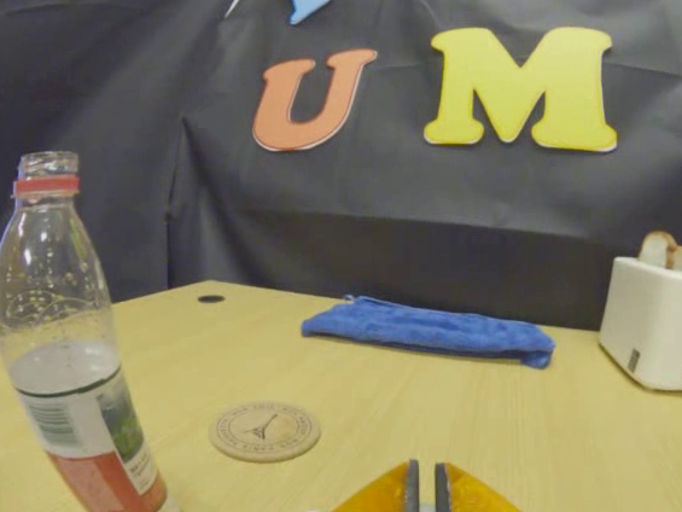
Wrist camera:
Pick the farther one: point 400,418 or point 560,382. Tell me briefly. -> From the camera's viewpoint, the farther of point 400,418 and point 560,382 is point 560,382.
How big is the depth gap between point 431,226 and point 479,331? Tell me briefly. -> Point 431,226 sits deeper in the scene than point 479,331, by 16.7 centimeters.
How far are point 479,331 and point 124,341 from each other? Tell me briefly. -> As the crow flies, point 479,331 to point 124,341 is 53.2 centimeters.
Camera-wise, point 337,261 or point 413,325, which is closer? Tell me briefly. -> Of point 337,261 and point 413,325, the lower depth value goes to point 413,325.
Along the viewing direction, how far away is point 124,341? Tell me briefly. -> The distance from the camera to point 124,341 is 49.4 centimeters.
